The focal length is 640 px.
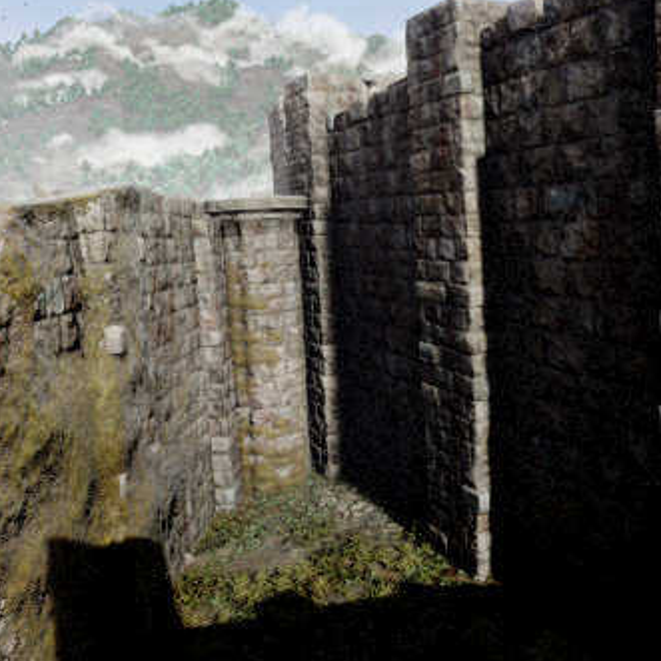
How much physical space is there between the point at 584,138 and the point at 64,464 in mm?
6913

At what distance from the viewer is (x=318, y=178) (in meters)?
13.2

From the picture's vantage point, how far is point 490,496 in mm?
9555

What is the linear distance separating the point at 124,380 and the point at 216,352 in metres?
4.70

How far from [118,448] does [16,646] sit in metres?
2.28

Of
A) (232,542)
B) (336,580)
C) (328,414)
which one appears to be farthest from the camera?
(328,414)

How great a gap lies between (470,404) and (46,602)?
19.0ft

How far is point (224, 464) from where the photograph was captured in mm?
12985

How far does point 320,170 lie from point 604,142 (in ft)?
23.0

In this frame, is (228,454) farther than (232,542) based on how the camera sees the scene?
Yes

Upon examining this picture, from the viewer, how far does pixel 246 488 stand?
1394 centimetres

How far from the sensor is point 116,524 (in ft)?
26.1

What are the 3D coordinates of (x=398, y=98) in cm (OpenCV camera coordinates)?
(116, -398, 1070)

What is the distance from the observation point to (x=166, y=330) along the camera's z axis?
1048cm

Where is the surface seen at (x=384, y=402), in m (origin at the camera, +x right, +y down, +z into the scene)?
(1.03, 1.35, 12.34)

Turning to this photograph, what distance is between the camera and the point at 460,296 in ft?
30.2

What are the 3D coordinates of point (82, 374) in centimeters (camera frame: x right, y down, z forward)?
(-285, 48, 745)

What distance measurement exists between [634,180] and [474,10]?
11.7ft

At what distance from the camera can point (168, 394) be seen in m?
10.6

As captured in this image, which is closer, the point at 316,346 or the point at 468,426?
the point at 468,426

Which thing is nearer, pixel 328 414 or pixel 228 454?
pixel 228 454

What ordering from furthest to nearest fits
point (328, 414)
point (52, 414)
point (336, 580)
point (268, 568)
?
point (328, 414) → point (268, 568) → point (336, 580) → point (52, 414)

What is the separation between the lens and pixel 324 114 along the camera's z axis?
13147mm
